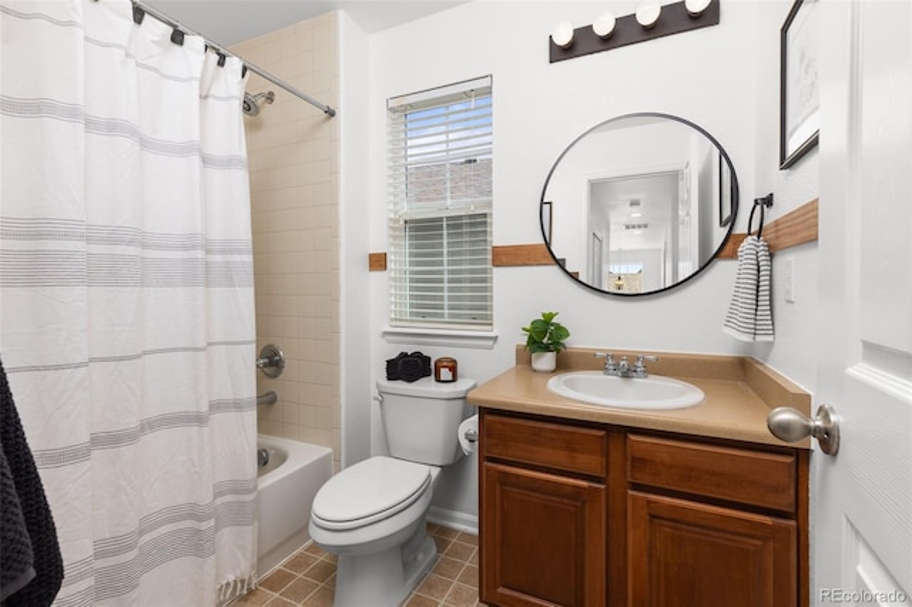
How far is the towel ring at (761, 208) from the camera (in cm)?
136.8
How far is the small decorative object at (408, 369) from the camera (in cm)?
190.9
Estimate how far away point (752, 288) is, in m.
1.298
